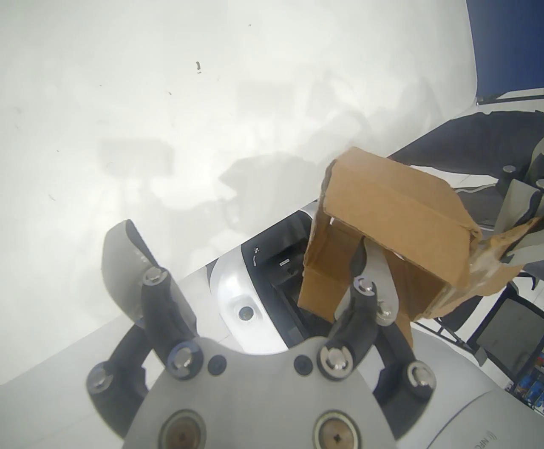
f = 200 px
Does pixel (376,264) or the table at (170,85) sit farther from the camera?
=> The table at (170,85) is the farther one.
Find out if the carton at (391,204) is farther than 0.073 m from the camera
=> yes
